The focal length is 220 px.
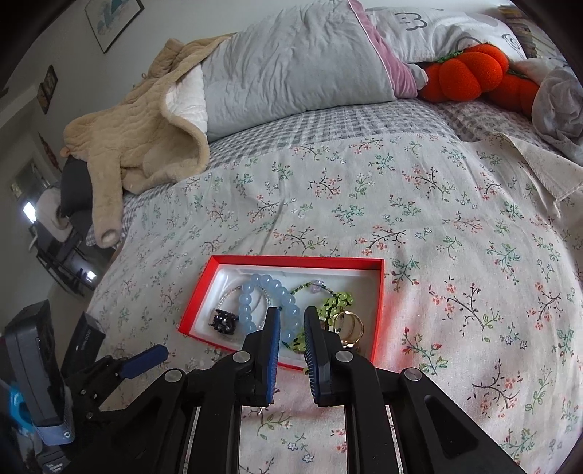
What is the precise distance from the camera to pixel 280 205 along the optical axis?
0.365 metres

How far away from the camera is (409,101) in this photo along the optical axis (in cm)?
45.5

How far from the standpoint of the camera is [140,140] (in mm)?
697

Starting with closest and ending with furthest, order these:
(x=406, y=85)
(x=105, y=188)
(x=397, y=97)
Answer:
(x=406, y=85)
(x=397, y=97)
(x=105, y=188)

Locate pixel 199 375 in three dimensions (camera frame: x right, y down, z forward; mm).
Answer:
(-34, 43, 69)

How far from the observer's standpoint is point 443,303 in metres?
0.172

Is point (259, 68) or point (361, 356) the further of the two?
point (259, 68)

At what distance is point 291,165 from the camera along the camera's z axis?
0.368m

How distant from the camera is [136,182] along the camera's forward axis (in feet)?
2.483

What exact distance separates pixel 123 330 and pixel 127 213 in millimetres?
548

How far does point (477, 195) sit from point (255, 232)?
13.45 inches

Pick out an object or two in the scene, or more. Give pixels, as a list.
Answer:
- green bracelet (333, 304)

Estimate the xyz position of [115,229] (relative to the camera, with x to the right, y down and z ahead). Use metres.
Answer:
(-0.665, -0.104, 0.648)

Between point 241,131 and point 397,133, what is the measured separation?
1.739ft

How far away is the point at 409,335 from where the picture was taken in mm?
169

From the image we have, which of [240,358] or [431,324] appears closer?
[240,358]

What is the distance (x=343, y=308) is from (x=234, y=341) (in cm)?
10.1

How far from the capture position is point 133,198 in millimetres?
748
